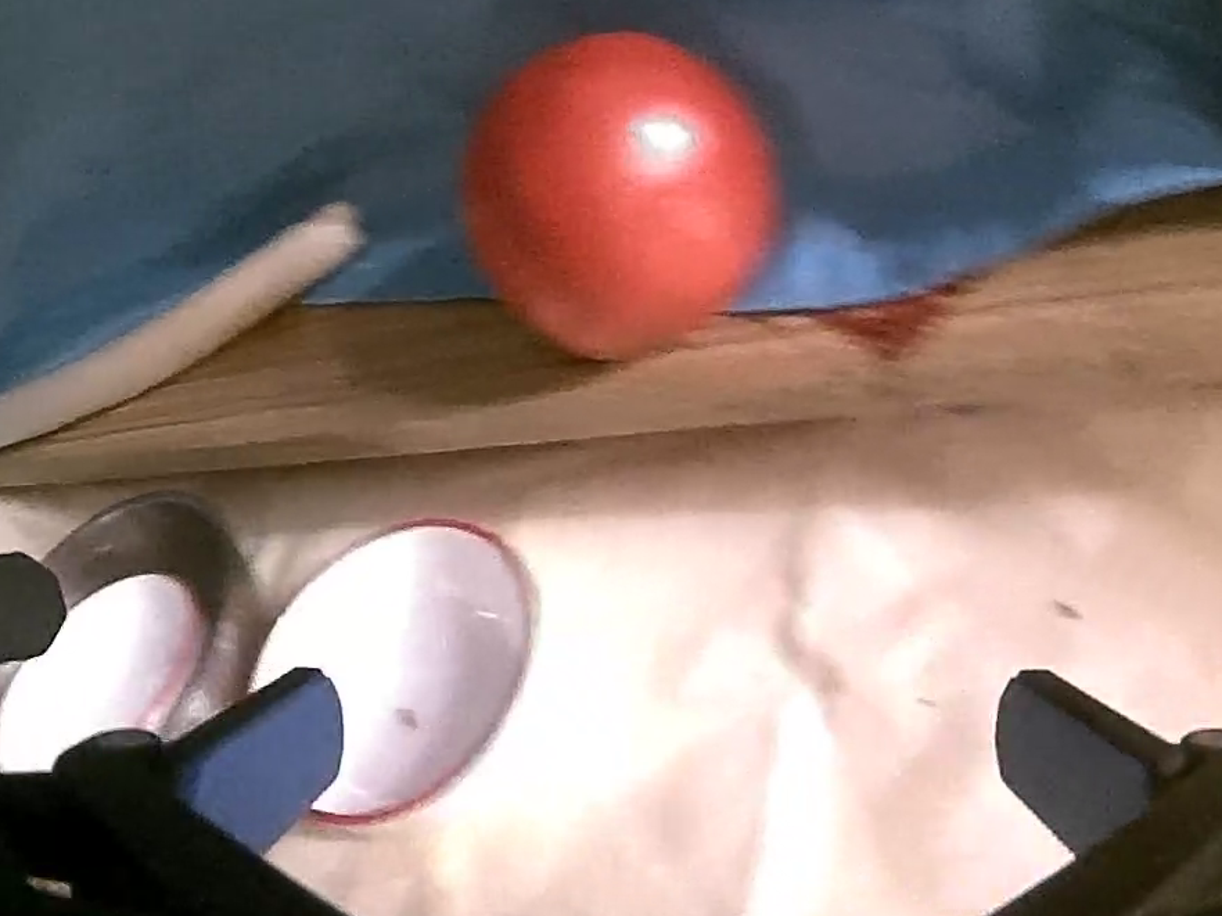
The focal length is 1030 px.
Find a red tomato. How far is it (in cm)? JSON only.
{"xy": [622, 190], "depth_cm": 20.0}
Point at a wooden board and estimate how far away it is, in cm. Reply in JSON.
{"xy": [1207, 290], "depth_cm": 18.9}
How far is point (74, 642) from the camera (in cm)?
29.8
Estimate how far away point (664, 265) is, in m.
0.21
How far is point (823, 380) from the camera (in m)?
0.22
